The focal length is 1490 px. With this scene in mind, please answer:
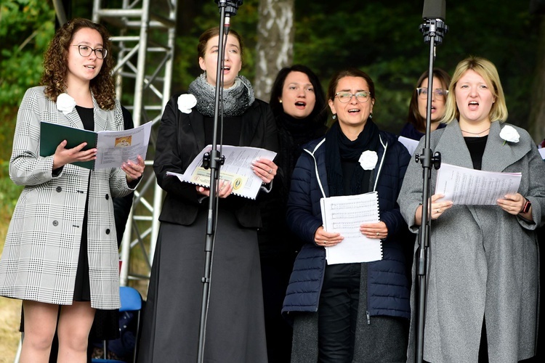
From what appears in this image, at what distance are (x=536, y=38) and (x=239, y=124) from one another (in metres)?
12.3

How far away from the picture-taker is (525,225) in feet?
22.9

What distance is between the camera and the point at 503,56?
1928cm

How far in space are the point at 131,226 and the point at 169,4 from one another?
2.09 metres

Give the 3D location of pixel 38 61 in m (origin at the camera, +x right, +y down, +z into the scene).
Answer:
(-2.74, -1.40, 17.42)

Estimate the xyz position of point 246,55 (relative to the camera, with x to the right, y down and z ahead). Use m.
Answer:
(-0.36, -1.76, 20.83)

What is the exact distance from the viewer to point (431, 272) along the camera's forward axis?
7141mm

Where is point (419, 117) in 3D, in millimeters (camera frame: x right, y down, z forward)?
(923, -404, 9367)

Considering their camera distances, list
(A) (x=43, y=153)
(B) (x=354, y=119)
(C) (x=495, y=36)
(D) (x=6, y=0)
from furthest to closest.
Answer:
(C) (x=495, y=36)
(D) (x=6, y=0)
(B) (x=354, y=119)
(A) (x=43, y=153)

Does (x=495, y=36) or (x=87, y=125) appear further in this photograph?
(x=495, y=36)

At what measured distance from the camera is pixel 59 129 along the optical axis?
622 cm

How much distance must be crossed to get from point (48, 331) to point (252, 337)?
1123 millimetres

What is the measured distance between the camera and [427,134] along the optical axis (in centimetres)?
652

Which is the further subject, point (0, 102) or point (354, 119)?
point (0, 102)

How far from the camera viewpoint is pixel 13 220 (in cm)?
675

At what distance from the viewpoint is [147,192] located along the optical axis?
65.8 feet

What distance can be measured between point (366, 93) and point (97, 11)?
5.48 meters

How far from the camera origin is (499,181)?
660 centimetres

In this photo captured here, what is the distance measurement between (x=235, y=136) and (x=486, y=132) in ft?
4.08

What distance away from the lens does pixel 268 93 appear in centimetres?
1360

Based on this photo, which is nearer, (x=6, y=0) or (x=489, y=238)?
(x=489, y=238)

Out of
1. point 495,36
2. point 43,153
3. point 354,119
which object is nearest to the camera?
point 43,153

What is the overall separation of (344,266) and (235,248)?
0.54 metres
